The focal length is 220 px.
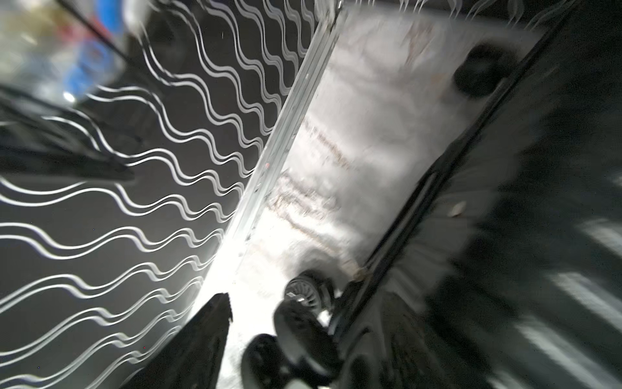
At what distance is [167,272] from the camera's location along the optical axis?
295 millimetres

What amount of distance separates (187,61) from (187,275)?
278mm

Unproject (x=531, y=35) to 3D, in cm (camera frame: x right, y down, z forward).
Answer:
(31.6, -20.2, 30.6)

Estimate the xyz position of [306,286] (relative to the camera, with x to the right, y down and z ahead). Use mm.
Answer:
(-2, 121, 286)

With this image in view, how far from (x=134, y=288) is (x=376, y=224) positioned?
0.310 metres

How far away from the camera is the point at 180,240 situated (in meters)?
0.297

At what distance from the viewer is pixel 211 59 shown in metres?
0.244

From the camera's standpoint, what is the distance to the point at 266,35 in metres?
0.310

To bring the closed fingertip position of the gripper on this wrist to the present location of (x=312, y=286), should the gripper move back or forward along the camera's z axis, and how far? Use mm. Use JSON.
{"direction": "forward", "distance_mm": 190}

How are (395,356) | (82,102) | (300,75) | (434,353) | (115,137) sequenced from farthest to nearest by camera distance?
(300,75) → (115,137) → (82,102) → (395,356) → (434,353)

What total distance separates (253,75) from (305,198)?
0.185m

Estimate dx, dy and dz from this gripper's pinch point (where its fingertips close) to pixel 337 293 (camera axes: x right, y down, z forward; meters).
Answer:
(0.040, 0.083, 0.199)

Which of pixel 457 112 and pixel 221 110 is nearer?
pixel 221 110

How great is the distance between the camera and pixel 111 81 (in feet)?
0.558

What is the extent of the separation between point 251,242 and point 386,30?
0.390 m

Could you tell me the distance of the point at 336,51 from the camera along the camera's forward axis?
0.373 m

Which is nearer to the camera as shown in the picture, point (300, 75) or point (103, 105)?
point (103, 105)

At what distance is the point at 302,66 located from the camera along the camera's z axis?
1.356ft

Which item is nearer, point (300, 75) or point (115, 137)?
point (115, 137)

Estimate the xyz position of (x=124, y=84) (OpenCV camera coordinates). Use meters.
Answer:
(-0.151, -0.080, 0.179)

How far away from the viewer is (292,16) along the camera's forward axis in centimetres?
34.9

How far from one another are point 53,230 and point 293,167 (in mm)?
258

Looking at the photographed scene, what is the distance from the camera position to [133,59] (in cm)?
17.9

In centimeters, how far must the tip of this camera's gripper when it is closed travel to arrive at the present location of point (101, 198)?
21.0

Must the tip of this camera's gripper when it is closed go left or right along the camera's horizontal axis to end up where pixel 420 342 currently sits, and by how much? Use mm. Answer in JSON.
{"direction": "right", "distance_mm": 35}

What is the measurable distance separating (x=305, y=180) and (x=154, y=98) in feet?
0.676

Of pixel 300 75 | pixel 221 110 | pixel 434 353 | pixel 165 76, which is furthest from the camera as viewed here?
pixel 300 75
